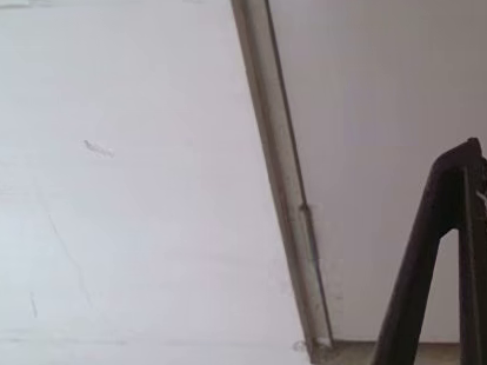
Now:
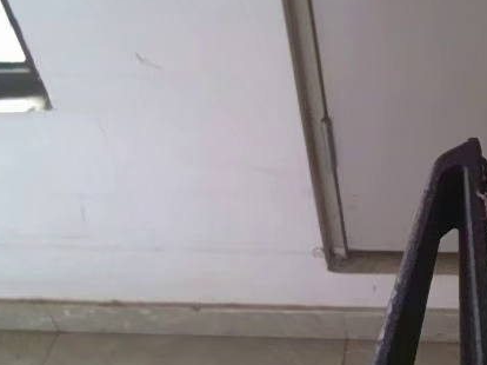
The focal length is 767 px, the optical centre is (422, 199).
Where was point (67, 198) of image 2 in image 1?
[15, 291]
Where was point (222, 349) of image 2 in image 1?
out of view
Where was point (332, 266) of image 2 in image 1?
[315, 360]
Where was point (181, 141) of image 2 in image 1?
[141, 233]
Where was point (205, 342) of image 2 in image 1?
out of view
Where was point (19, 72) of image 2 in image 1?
out of view
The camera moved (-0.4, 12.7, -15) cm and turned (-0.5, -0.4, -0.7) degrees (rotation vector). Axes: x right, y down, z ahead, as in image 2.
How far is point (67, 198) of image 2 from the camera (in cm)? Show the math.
Match in image 1: (15, 291)
Lens distortion: small
With the camera's turn undone = (15, 291) rotated by (0.5, 0.4, 0.7) degrees = (21, 279)
Shift in y = 279 - 198 = 81 px
Pixels from centre = 279 - 199 = 80 px
Depth = (focal length * move down - pixels from centre * move ahead) / shift = (767 * 12.7 - 80 * (-15)) / 81 = (9740.9 - (-1200)) / 81 = 10940.9 / 81 = 135.1 cm
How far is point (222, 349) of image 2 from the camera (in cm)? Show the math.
Match in image 1: out of view, so can't triangulate
Depth ≈ 152.6 cm
